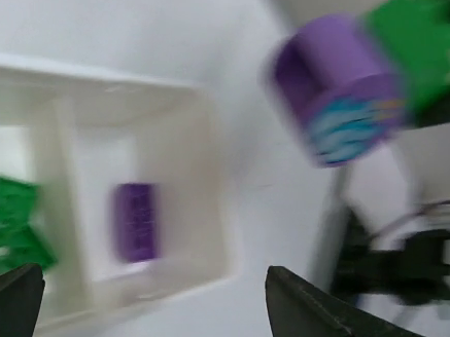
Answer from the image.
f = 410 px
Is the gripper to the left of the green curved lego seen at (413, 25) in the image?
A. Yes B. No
A.
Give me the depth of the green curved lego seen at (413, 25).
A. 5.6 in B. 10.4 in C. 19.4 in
A.
